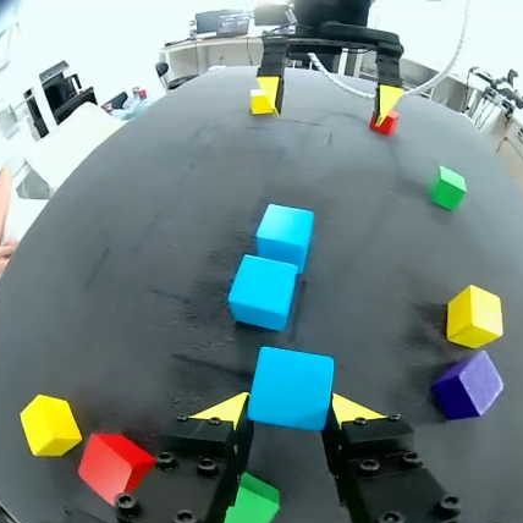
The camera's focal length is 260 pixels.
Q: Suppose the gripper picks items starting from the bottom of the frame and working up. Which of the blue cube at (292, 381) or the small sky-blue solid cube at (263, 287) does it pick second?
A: The small sky-blue solid cube
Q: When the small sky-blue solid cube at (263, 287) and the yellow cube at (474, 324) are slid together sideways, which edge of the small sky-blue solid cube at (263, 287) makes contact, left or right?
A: Right
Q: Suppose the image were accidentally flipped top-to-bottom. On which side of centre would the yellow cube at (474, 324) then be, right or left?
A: Right
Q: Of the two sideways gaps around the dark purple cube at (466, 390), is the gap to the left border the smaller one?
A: No
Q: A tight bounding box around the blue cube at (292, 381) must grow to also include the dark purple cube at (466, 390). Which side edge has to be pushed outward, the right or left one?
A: Right
